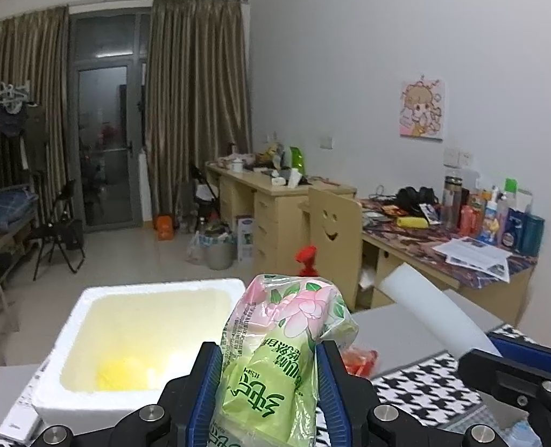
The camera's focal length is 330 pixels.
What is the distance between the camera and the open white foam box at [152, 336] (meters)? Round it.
0.32 m
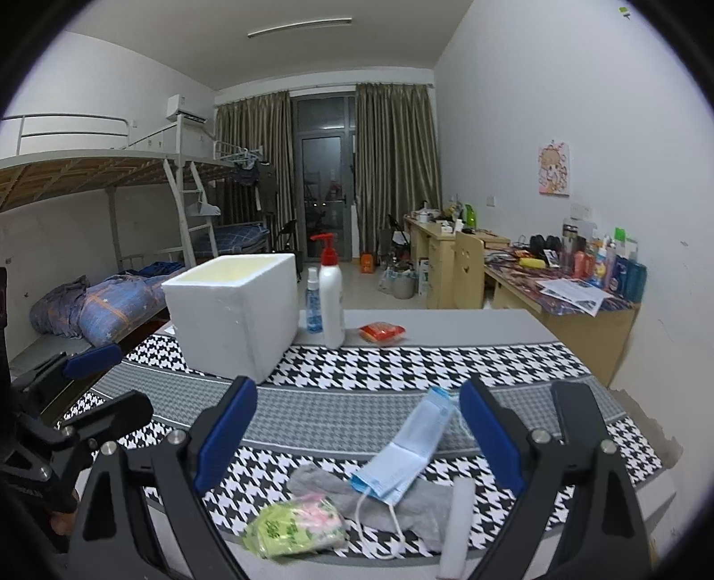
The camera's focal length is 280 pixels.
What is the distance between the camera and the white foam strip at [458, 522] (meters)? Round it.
0.17 m
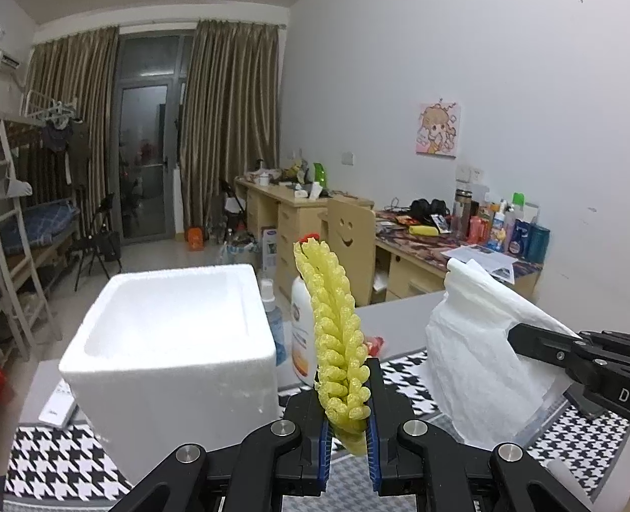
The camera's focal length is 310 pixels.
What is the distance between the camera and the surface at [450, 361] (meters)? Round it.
0.19 m
